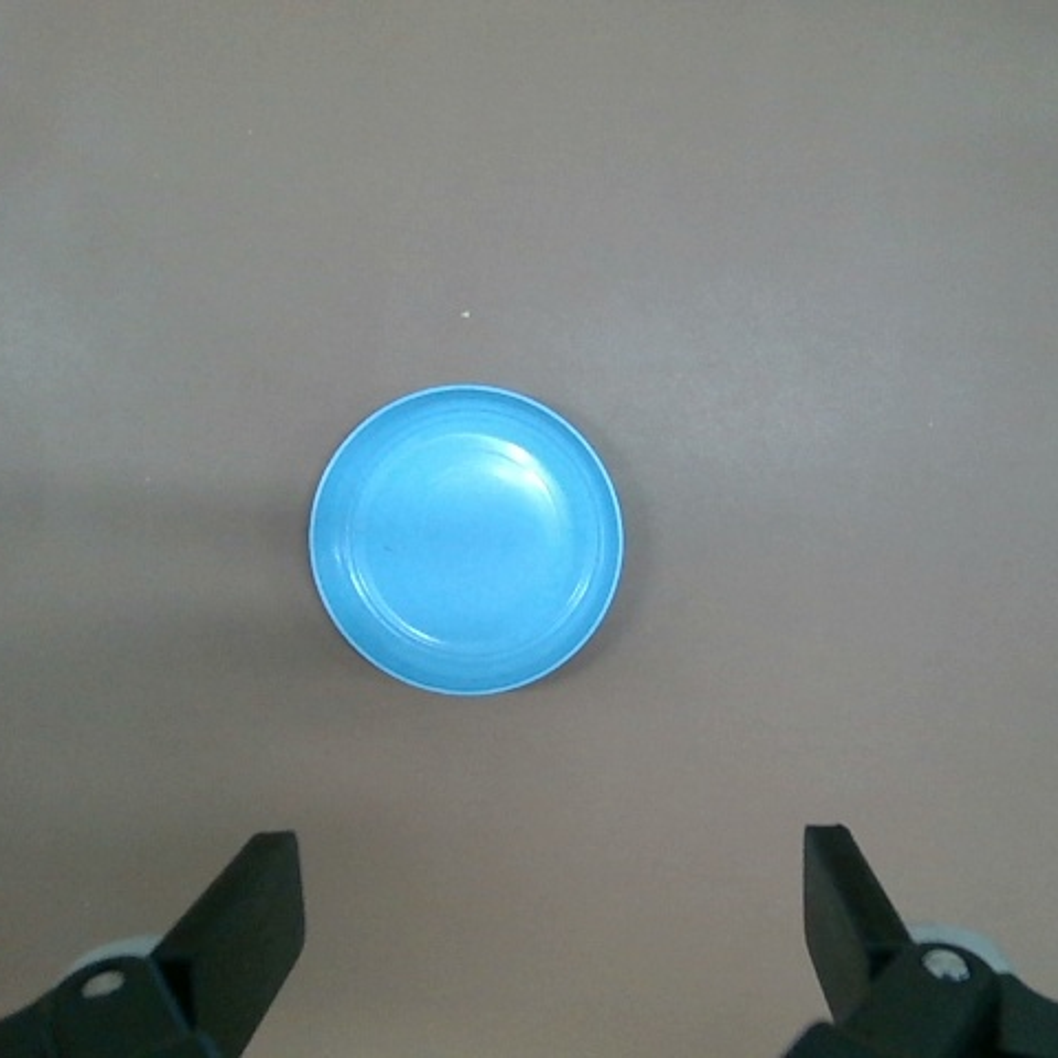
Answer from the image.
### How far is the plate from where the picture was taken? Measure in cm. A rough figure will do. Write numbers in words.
Fifty-five centimetres.

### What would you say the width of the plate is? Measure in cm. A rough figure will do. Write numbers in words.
Twenty centimetres.

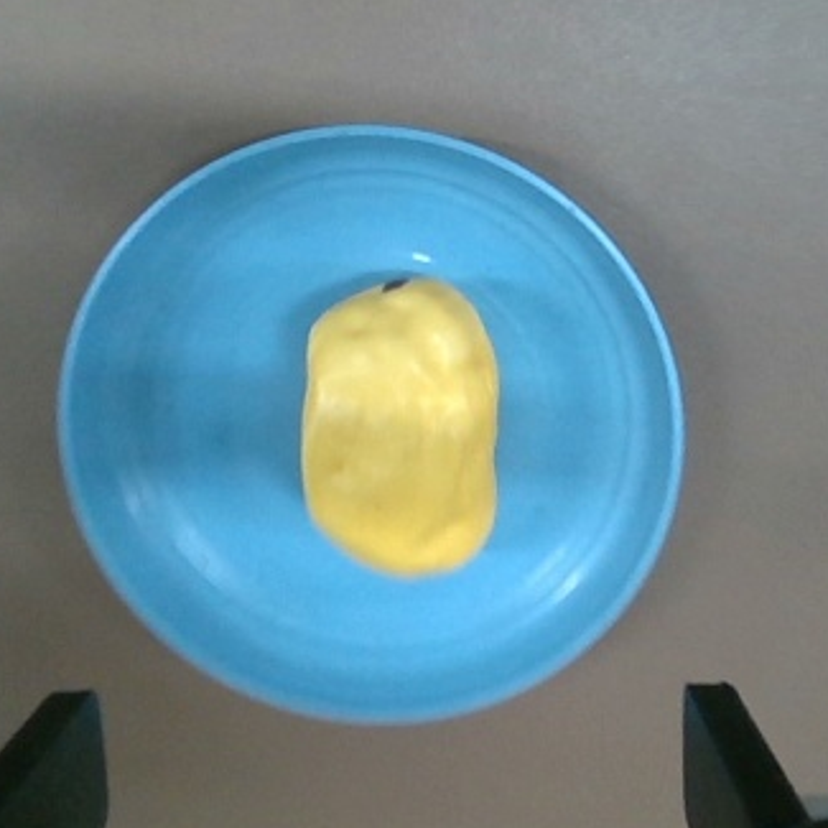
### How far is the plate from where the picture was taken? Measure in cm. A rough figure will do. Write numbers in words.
Thirty-two centimetres.

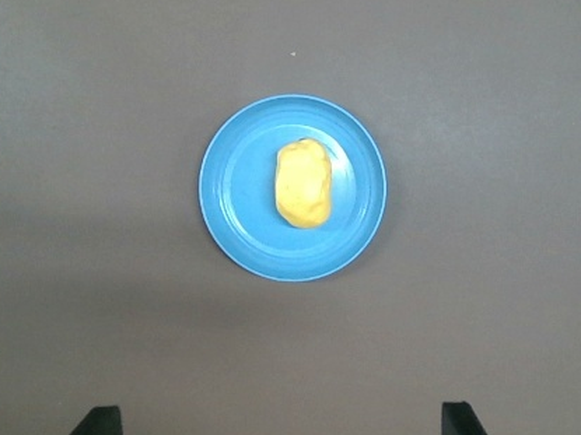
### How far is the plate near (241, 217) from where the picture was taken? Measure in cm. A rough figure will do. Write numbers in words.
Fifty-nine centimetres.

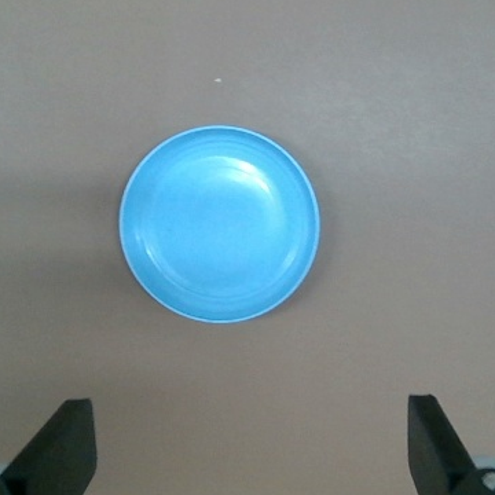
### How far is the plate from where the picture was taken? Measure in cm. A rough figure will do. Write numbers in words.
Fifty-four centimetres.

